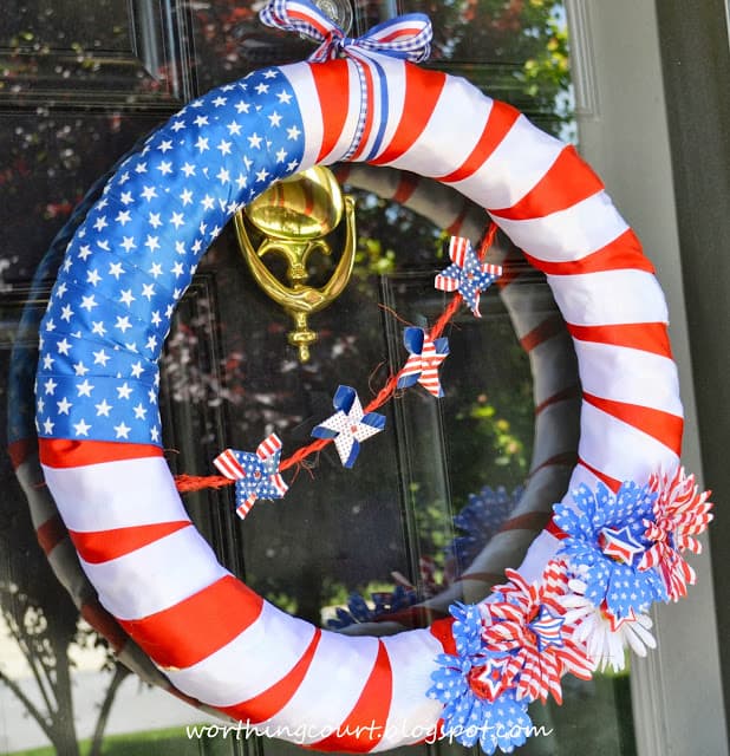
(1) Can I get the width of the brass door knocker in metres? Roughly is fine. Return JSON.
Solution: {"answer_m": 0.1}
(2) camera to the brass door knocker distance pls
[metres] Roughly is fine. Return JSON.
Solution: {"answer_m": 1.3}
